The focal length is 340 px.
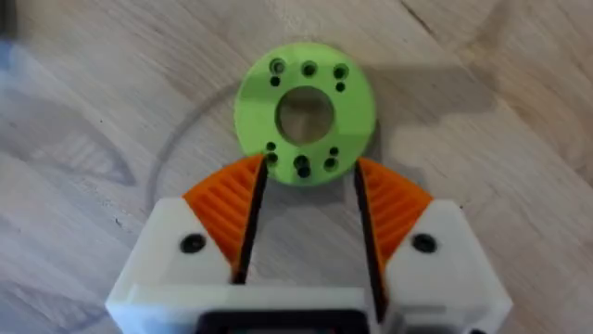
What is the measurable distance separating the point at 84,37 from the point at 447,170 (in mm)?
264

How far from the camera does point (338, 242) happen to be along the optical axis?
25.1 cm

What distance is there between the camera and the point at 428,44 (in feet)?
0.75

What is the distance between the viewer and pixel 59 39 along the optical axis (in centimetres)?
22.4

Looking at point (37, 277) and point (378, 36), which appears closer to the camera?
point (378, 36)

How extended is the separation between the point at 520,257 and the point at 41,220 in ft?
1.16

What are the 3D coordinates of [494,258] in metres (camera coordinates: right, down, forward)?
(0.146, 0.073, 0.255)

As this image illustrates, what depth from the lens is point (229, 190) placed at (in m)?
0.17

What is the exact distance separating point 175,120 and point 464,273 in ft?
0.64

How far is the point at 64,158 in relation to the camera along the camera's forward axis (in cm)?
23.7

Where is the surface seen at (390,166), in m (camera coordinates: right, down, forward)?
(0.064, 0.003, 0.243)

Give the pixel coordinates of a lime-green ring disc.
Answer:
(306, 111)

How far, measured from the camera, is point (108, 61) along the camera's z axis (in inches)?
8.94

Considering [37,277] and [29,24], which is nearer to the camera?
[29,24]

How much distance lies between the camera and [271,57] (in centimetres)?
20.9

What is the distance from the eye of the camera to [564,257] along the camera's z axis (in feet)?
0.84

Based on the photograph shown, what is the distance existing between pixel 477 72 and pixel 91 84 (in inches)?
10.34
